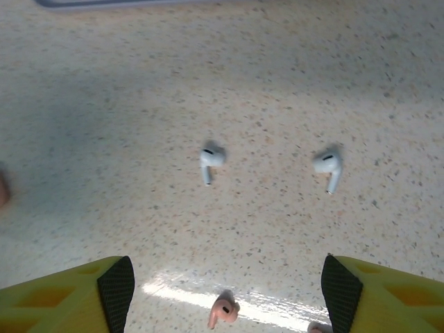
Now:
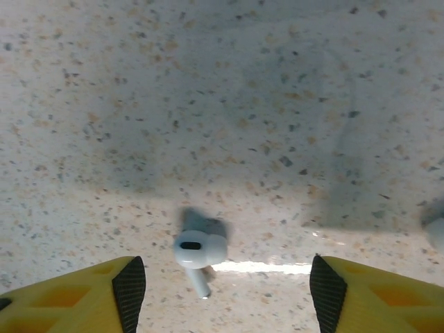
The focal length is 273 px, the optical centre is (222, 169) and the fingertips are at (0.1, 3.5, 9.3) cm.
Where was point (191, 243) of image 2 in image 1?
[207, 151]
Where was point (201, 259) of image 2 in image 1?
[211, 160]
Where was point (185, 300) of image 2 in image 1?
[195, 191]
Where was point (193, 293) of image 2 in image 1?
[201, 187]
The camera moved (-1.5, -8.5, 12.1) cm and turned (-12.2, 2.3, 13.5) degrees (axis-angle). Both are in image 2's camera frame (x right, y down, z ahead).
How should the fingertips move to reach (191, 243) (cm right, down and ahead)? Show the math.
Same point in image 1: (207, 151)
Lens distortion: small
Corrected for the turn = (207, 151) rotated by (12.2, -2.3, -13.5) degrees = (184, 97)
Shift in y = 97 - 243 = -146 px
Pixels from centre = 97 - 169 = -72 px
Depth = (focal length * move down - pixels from centre * move ahead) / shift = (273 * (-8.5) - (-72) * 12.1) / (-146) = (-2320.5 - (-871.2)) / (-146) = -1449.3 / (-146) = 9.9 cm
Right of the camera = (x - centre x) * depth / focal length = (191 - 222) * 9.9 / 273 = -1.1 cm
Down from the camera = (y - centre y) * depth / focal length = (243 - 169) * 9.9 / 273 = 2.7 cm
From the fingertips = (right, down, depth) - fingertips = (-1.1, 2.7, 9.9) - (0.1, 3.5, 9.3) = (-1.2, -0.8, 0.6) cm
Between the fingers? maybe
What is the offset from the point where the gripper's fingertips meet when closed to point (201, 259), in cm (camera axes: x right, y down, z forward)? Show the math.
Same point in image 1: (211, 160)
Lens distortion: small
Corrected for the turn = (211, 160) rotated by (12.2, -2.3, -13.5) degrees = (191, 105)
Shift in y = 105 - 259 = -154 px
Pixels from centre = 105 - 169 = -64 px
Depth = (focal length * move down - pixels from centre * move ahead) / shift = (273 * (-8.5) - (-64) * 12.1) / (-154) = (-2320.5 - (-774.4)) / (-154) = -1546.1 / (-154) = 10.0 cm
Right of the camera = (x - centre x) * depth / focal length = (201 - 222) * 10.0 / 273 = -0.8 cm
Down from the camera = (y - centre y) * depth / focal length = (259 - 169) * 10.0 / 273 = 3.3 cm
From the fingertips = (right, down, depth) - fingertips = (-0.8, 3.3, 10.0) - (0.1, 3.5, 9.3) = (-0.9, -0.2, 0.7) cm
Between the fingers? maybe
